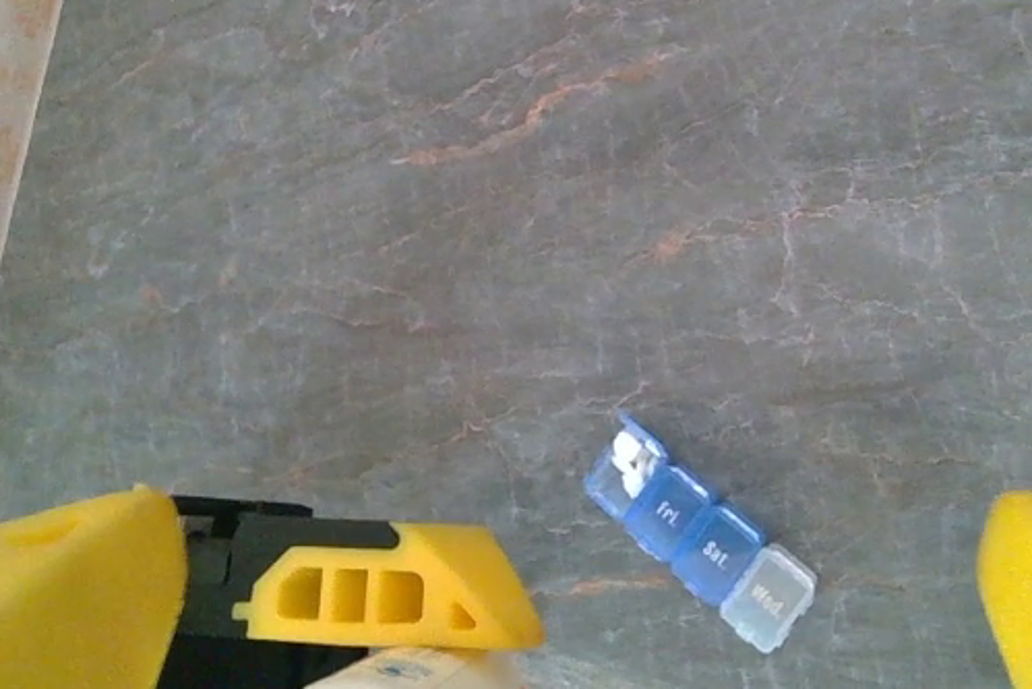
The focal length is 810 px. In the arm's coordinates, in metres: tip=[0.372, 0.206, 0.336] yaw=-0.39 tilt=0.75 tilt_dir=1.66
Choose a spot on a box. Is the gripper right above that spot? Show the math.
Box: pixel (702, 534)
Where the gripper would land: (851, 422)
Gap right in the image ≈ -0.068 m
Gap up in the image ≈ -0.051 m
Image right, in the arm's axes = (cos(yaw), sin(yaw)) = (cos(-0.39), sin(-0.39)) = (0.925, -0.380)
Image up, in the arm's axes = (-sin(yaw), cos(yaw)) = (0.380, 0.925)
Move = gap right × image right + gap up × image up = -0.068 × (0.925, -0.380) + (-0.051) × (0.380, 0.925) = (-0.082, -0.021) m
Goal = tip + move = (0.372, 0.206) + (-0.082, -0.021) = (0.290, 0.185) m
Length of the move = √((-0.082)² + (-0.021)²) = 0.085 m
Lined up (within 0.02 m)? 0.085 ≥ 0.02, so no
